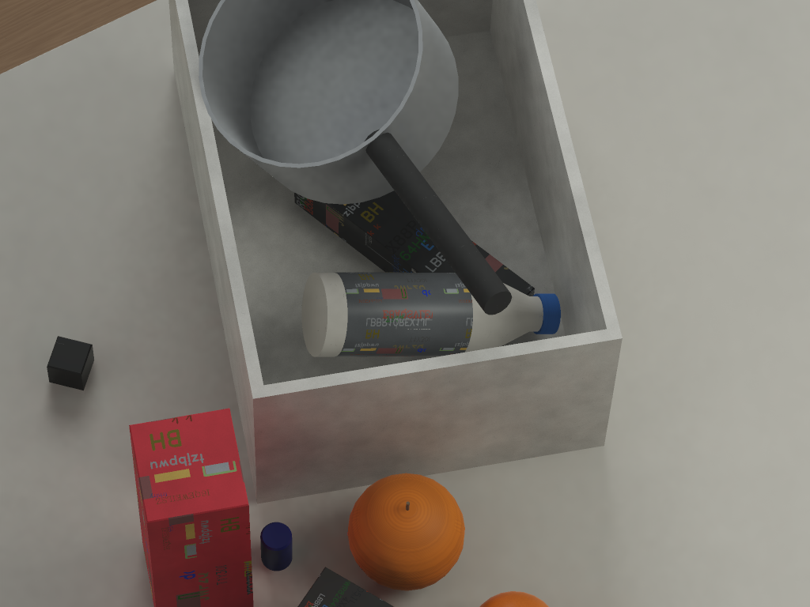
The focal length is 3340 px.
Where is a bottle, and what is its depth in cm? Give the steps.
Location: (413, 315)
Edge pixels: (301, 314), (560, 314)
Apparent size = 560 - 301 = 259 px
Physical size ≈ 19.1 cm
Distance from the camera = focal length · physical size / apparent size = 3340 · 19.1 / 259 = 246.3 cm
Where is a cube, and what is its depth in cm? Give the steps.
Location: (70, 363)
Edge pixels: (64, 386), (76, 340)
Apparent size = √((76 - 64)² + (386 - 340)²) = 48 px
Physical size ≈ 3.5 cm
Distance from the camera = focal length · physical size / apparent size = 3340 · 3.5 / 48 = 243.5 cm
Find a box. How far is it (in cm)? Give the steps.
Location: (193, 510)
Edge pixels: (140, 519), (249, 506)
Apparent size = √((249 - 140)² + (519 - 506)²) = 110 px
Physical size ≈ 7.3 cm
Distance from the camera = focal length · physical size / apparent size = 3340 · 7.3 / 110 = 221.7 cm
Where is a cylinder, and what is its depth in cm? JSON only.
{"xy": [276, 546], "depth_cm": 238.1}
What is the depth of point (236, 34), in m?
2.453
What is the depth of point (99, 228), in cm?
254.6
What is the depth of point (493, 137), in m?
2.589
